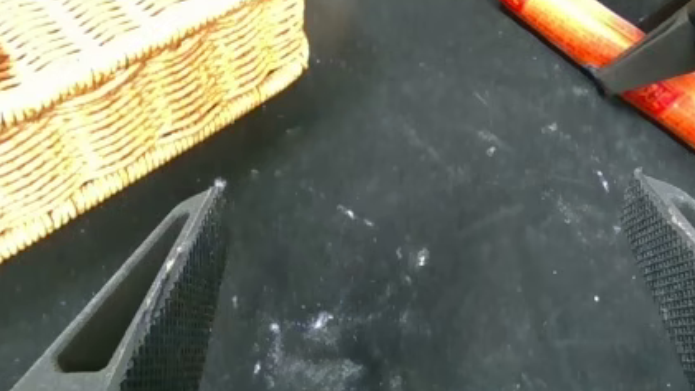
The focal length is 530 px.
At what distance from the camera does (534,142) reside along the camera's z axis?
25.5 cm

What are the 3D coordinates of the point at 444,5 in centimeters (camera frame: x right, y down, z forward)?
(5.4, -10.5, 29.6)

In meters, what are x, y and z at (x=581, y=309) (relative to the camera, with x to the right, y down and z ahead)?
(0.098, 0.048, 0.214)

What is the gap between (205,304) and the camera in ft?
0.337

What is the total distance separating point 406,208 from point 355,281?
41mm

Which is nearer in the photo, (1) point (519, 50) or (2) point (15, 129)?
(2) point (15, 129)

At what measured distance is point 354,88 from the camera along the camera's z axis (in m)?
0.262

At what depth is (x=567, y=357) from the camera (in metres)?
0.204

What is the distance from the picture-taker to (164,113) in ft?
0.711

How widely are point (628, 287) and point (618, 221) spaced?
32mm

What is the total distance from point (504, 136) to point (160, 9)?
0.177 meters

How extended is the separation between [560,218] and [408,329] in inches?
3.49

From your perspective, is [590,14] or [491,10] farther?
[491,10]

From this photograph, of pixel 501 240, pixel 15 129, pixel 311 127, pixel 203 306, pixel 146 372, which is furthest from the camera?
pixel 311 127

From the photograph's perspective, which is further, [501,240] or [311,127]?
[311,127]

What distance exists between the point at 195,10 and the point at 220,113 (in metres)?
0.056

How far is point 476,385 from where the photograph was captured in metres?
0.196

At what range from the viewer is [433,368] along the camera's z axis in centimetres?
19.8

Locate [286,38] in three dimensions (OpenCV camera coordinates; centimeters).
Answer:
(-2.7, -6.9, 24.2)

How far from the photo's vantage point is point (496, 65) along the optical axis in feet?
0.910

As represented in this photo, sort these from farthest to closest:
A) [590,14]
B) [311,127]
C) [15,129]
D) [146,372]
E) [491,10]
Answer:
1. [491,10]
2. [590,14]
3. [311,127]
4. [15,129]
5. [146,372]

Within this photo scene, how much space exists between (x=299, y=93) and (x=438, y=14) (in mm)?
94

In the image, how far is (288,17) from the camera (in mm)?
232
